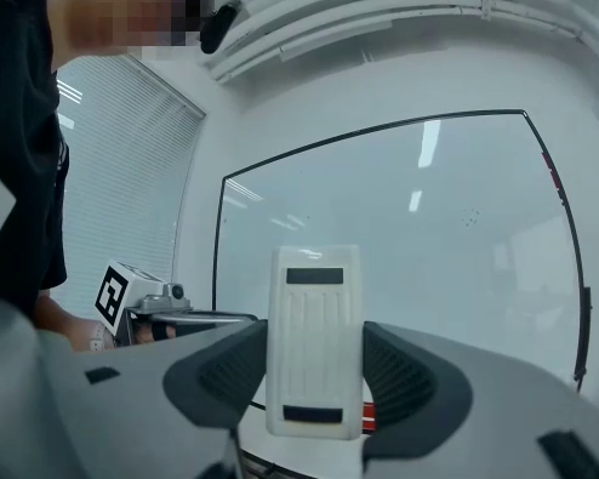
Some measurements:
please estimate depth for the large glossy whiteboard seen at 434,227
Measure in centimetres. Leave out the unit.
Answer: 39.2
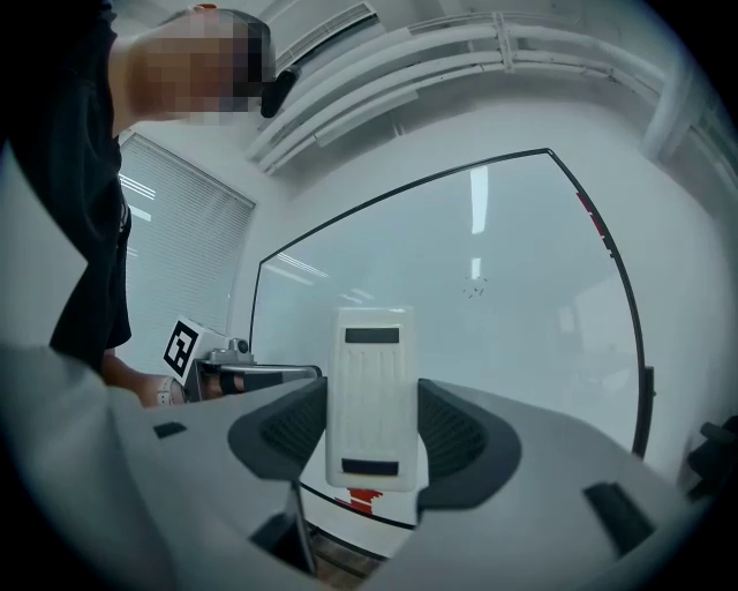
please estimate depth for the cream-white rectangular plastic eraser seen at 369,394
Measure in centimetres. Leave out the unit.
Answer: 9.1
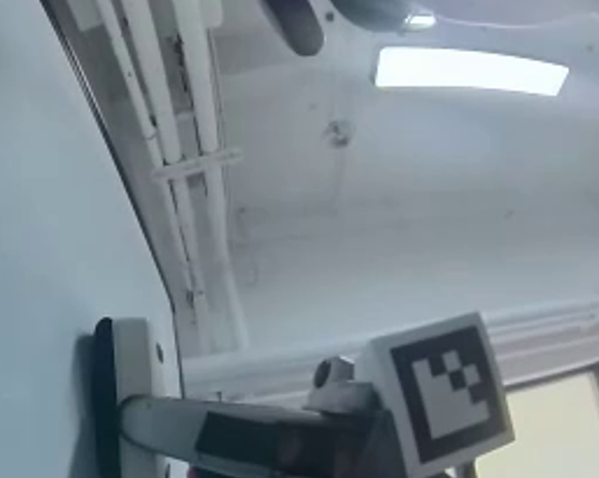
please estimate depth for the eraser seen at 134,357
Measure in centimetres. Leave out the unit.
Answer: 15.6
